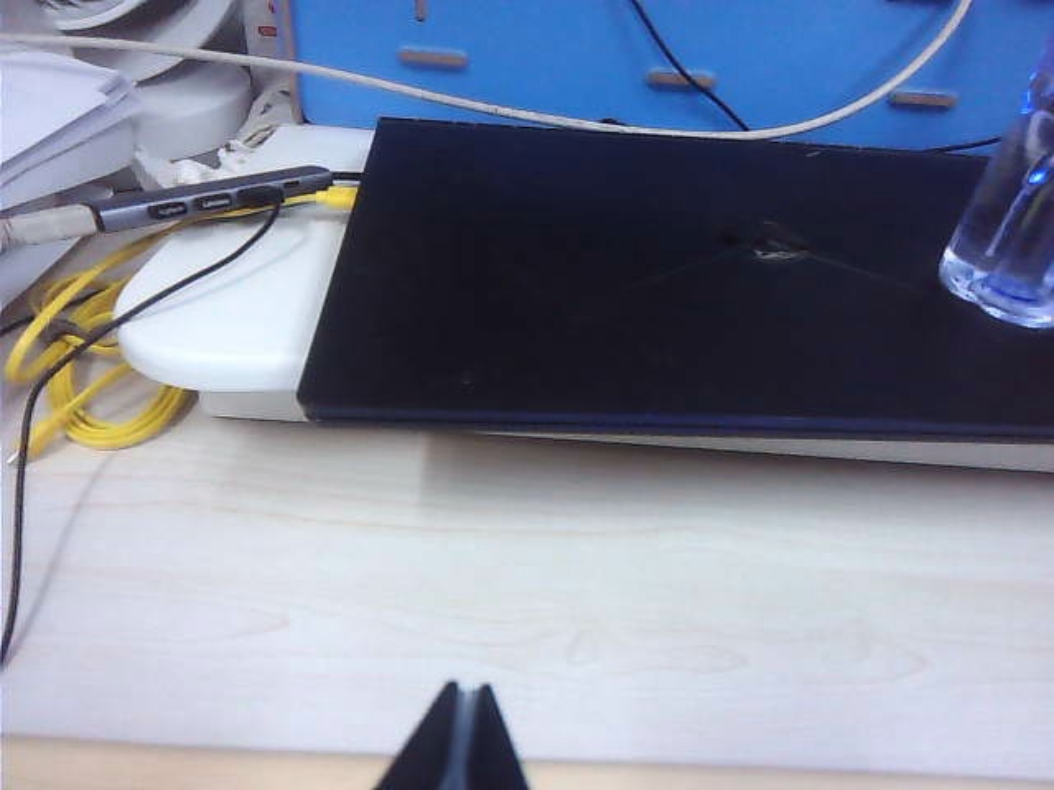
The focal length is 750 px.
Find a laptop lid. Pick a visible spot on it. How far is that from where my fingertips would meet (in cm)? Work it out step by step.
Where the fingertips would meet: at (467, 696), depth ≈ 9.5 cm
Laptop lid: at (657, 282), depth ≈ 29.4 cm
Ahead = object depth - fingertip depth = 29.4 - 9.5 = 19.9 cm
Right of the fingertips ≈ 5.5 cm
Down from the fingertips ≈ -8.3 cm
Straight-line distance = √(ahead² + right² + down²) = √(19.9² + 5.5² + (-8.3)²) = 22.3 cm
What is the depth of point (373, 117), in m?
0.473
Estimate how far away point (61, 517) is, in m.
0.274
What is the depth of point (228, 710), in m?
0.224
